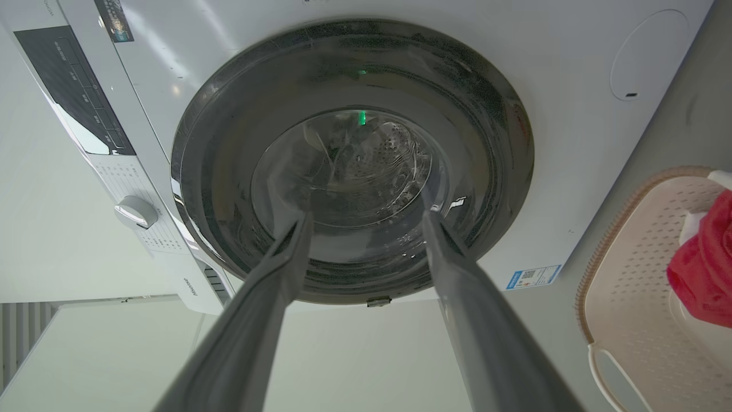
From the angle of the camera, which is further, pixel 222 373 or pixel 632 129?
pixel 632 129

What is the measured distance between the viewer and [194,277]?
0.524 metres

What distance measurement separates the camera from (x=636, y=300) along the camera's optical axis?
0.422 metres

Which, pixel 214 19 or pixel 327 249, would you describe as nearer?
pixel 214 19

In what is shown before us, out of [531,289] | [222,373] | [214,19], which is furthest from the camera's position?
[531,289]

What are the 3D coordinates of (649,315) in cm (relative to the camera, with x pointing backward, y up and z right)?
(-41.9, -17.9, 44.9)

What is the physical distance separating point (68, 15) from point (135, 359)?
146.6cm

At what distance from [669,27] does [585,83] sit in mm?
121

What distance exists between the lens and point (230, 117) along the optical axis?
11.92 inches

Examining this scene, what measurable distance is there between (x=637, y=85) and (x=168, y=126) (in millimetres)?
639

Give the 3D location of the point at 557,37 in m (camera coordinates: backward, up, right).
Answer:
(-0.333, 0.199, 0.236)

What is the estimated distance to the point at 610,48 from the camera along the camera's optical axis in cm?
34.7

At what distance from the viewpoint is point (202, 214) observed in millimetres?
384

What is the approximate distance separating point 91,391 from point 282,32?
1.650m

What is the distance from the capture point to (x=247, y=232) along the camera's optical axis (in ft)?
1.430

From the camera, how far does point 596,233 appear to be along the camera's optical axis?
550 mm

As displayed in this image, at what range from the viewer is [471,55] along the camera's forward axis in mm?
301

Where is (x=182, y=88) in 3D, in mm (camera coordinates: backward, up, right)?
(-326, 132, -211)

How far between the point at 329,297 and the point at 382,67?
418 mm

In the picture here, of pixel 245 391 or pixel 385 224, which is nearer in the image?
pixel 245 391

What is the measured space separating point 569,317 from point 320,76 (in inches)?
28.83

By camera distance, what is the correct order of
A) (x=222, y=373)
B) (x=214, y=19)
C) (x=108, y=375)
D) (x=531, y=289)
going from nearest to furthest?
(x=222, y=373) < (x=214, y=19) < (x=531, y=289) < (x=108, y=375)

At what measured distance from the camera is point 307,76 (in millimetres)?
288
